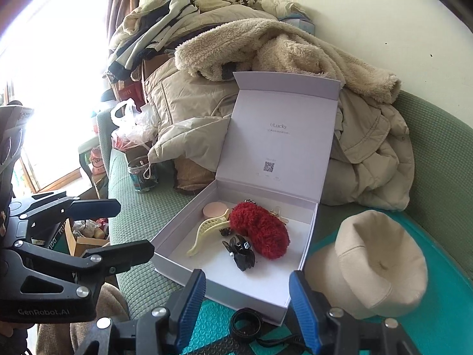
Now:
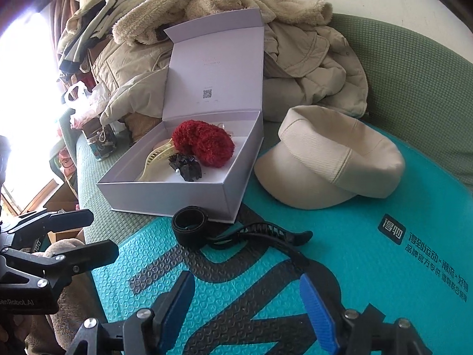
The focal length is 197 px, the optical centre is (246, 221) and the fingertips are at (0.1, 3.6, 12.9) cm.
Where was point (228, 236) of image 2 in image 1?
[276, 339]
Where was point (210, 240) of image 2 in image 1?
[259, 339]
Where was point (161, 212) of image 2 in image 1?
[213, 297]
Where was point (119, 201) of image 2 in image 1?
[168, 272]
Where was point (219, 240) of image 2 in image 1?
[268, 341]
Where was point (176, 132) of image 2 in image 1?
[237, 214]
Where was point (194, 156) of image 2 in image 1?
[248, 240]
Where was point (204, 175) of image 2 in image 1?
[256, 264]
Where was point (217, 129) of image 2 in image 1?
[278, 225]
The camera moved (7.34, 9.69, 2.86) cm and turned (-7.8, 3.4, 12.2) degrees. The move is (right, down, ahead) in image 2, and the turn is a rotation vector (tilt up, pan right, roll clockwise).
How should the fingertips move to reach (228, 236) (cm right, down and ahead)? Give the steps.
In image 1: (276, 339)
Lens distortion: too large to triangulate
Estimated depth ≈ 20.5 cm
Right of the camera = (x − centre x) × depth ÷ focal length = (228 − 246) × 20.5 ÷ 197 = -1.9 cm
Down from the camera = (y − centre y) × depth ÷ focal length = (236 − 221) × 20.5 ÷ 197 = 1.6 cm
Offset = (right, down, depth) − fingertips = (-1.9, 1.6, 20.5) − (0.1, 3.6, 12.9) = (-2.0, -2.0, 7.6) cm
Is that point where the fingertips would close? no
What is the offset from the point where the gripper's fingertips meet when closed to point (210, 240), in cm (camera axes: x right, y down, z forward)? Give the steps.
In image 1: (259, 339)
Lens distortion: too large to triangulate
Estimated depth ≈ 20.9 cm
Right of the camera = (x − centre x) × depth ÷ focal length = (210 − 246) × 20.9 ÷ 197 = -3.8 cm
Down from the camera = (y − centre y) × depth ÷ focal length = (240 − 221) × 20.9 ÷ 197 = 2.0 cm
Offset = (right, down, depth) − fingertips = (-3.8, 2.0, 20.9) − (0.1, 3.6, 12.9) = (-3.9, -1.6, 8.0) cm
Is that point where the fingertips would close? no
